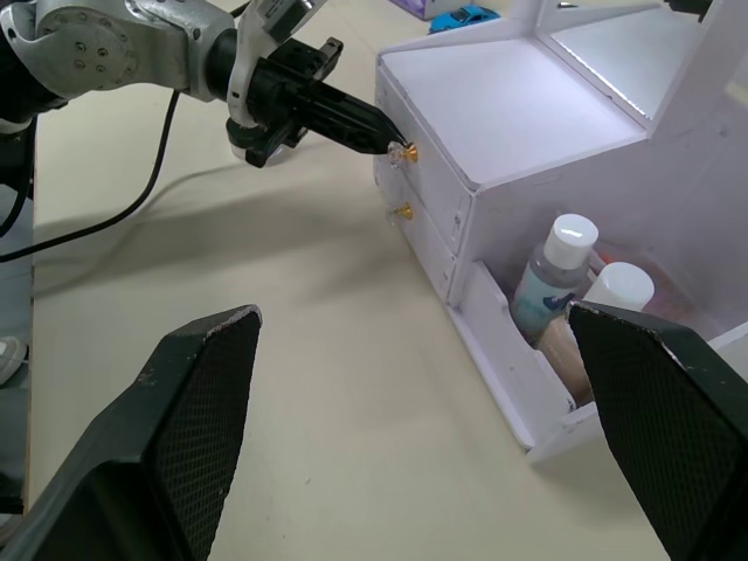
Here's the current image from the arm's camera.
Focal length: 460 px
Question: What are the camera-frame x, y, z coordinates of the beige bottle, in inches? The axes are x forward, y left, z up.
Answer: (8.2, -4.4, -0.2)

